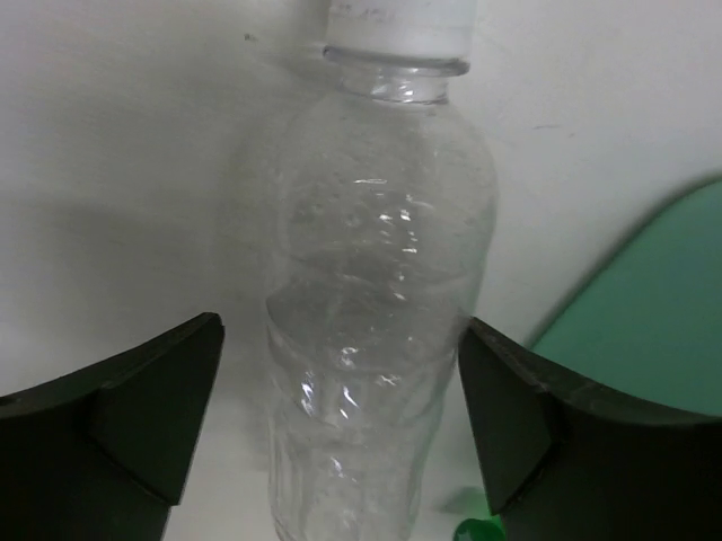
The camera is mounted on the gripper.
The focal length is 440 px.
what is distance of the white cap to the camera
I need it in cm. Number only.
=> 11.9
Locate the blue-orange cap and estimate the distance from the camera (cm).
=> Blue-orange cap not visible.
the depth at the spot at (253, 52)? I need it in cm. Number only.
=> 12.0
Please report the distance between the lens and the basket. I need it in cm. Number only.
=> Not in the image.
